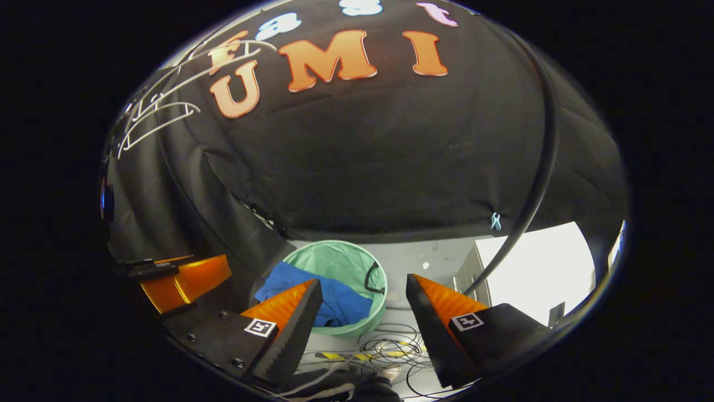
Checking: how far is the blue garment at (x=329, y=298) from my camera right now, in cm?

66.3 centimeters

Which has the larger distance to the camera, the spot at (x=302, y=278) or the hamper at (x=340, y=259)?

the hamper at (x=340, y=259)

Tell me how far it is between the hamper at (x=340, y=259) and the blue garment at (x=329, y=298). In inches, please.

8.3 inches

